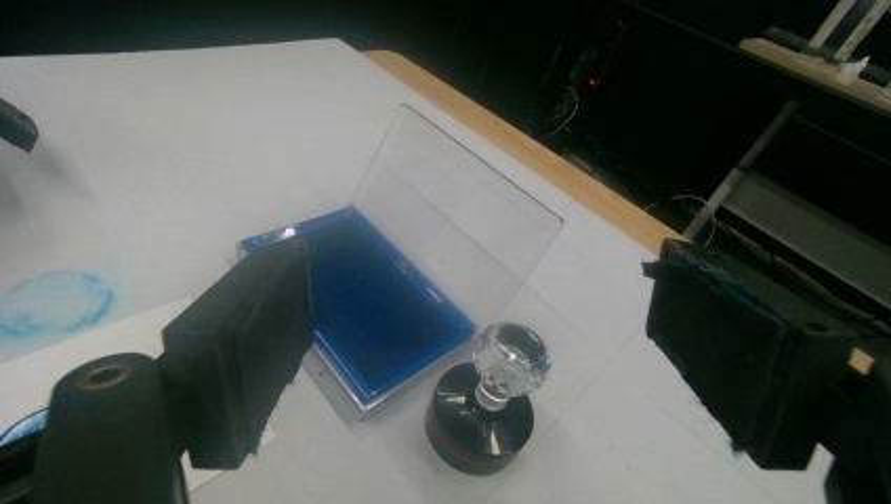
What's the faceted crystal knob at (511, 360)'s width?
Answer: 3.2 centimetres
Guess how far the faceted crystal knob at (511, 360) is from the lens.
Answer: 19.4 centimetres
